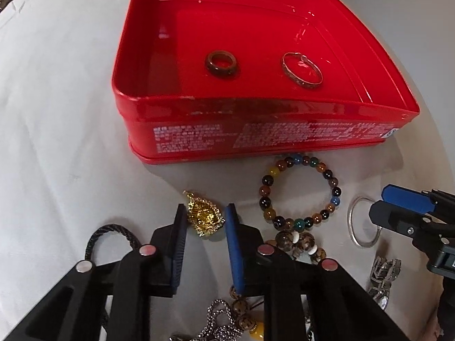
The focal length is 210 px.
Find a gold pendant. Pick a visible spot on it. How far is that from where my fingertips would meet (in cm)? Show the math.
Where the fingertips would meet: pixel (205, 210), depth ≈ 13.1 cm
Gold pendant: pixel (204, 215), depth ≈ 12.2 cm
Forward = object depth − fingertip depth = 12.2 − 13.1 = -0.9 cm
Right of the fingertips ≈ 0.0 cm
Down from the fingertips ≈ 0.1 cm
Straight-line distance = √(forward² + right² + down²) = √((-0.9)² + 0.0² + 0.1²) = 0.9 cm
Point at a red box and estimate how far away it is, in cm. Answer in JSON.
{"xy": [191, 7], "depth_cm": 21.7}
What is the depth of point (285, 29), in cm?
22.8
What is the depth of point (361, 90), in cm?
19.6
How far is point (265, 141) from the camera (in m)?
0.123
